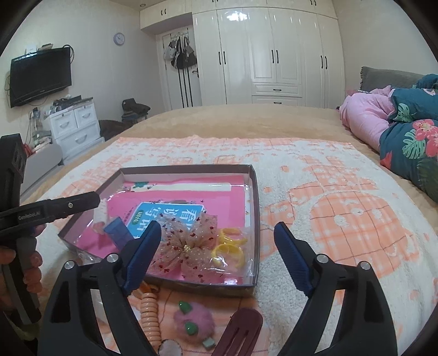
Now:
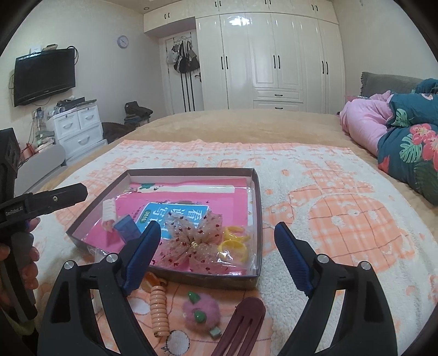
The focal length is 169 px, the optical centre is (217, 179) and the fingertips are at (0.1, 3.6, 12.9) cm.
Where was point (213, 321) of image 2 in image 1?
[206, 333]
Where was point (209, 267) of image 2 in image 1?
[202, 274]
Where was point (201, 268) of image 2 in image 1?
[193, 275]
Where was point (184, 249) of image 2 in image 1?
[176, 254]
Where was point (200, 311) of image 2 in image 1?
[191, 322]
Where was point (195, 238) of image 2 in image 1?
[187, 242]
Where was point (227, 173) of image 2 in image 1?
[223, 170]
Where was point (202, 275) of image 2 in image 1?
[193, 284]
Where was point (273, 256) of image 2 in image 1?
[272, 261]
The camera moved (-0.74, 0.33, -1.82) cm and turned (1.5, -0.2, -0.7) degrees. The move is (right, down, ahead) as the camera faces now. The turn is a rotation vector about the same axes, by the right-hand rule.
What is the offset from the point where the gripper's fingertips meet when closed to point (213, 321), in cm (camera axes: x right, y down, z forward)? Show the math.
Same point in image 1: (206, 333)
Lens distortion: too large to triangulate
Depth by eye: about 11.4 cm
Right of the camera: about -0.4 cm
Down from the camera: about 13.0 cm
From the fingertips = (right, down, depth) - fingertips = (-0.4, 13.0, 11.4) - (0.1, 3.6, 12.9) = (-0.5, 9.4, -1.5) cm
Is that point where the fingertips would close? no
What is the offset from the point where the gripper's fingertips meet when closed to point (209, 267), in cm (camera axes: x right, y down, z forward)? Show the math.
Same point in image 1: (202, 274)
Lens distortion: too large to triangulate
Depth by eye: about 16.6 cm
Right of the camera: about -0.8 cm
Down from the camera: about 9.6 cm
From the fingertips = (right, down, depth) - fingertips = (-0.8, 9.6, 16.6) - (0.1, 3.6, 12.9) = (-0.9, 6.0, 3.7) cm
Is that point where the fingertips would close? no
